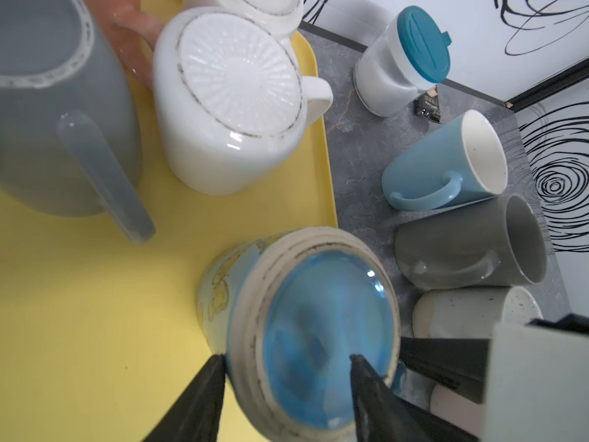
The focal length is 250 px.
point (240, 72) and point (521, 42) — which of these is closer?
point (240, 72)

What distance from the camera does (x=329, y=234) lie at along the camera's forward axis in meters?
0.107

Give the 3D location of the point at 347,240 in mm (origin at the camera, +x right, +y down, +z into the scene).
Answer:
(23, 8, 111)

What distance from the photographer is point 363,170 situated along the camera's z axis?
1.012 feet

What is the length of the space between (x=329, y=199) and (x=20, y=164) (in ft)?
0.708

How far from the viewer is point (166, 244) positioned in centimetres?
18.0

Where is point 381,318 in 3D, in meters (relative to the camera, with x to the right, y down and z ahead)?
(0.039, 0.041, 0.113)

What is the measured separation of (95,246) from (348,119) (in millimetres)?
286

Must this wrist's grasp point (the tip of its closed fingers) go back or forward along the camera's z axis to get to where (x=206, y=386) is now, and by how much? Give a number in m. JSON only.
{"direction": "back", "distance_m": 0.020}

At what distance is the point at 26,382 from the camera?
0.131 metres

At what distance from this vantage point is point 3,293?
13.3cm

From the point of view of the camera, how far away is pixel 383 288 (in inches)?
4.53

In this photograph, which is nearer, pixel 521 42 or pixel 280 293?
pixel 280 293

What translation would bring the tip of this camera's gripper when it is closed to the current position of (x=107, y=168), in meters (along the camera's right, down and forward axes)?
(-0.082, -0.075, 0.017)

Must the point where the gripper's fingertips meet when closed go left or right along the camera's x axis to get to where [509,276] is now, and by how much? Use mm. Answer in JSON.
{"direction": "right", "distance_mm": 188}

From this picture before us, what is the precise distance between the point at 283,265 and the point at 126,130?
10.4cm

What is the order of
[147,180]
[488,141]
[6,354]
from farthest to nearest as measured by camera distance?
[488,141], [147,180], [6,354]

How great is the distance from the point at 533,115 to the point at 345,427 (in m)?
0.858

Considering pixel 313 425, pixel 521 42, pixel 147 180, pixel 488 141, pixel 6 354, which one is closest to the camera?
pixel 313 425

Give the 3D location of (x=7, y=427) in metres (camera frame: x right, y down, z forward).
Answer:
(-0.152, 0.101, 0.124)

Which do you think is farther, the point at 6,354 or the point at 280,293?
the point at 6,354

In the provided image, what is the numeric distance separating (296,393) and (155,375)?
12.3 cm

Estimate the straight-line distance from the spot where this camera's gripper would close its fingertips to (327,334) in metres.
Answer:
0.020

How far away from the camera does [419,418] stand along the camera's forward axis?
0.113 metres

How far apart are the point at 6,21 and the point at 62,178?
53 millimetres

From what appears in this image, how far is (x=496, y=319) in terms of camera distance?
222 mm

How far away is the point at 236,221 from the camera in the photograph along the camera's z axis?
0.211 meters
